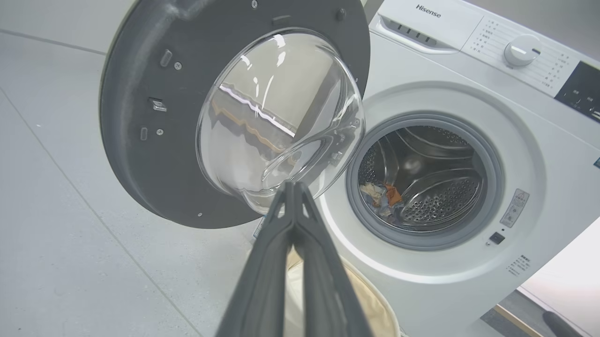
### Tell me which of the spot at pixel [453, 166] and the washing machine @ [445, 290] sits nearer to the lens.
washing machine @ [445, 290]

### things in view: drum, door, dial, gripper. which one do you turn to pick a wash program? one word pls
dial

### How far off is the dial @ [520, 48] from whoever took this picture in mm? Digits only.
430

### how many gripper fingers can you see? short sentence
There are two gripper fingers.

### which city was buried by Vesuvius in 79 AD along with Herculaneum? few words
Pompeii, in Roman Italy

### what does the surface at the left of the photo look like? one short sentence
It's a plain light grey surface with thin seam lines.

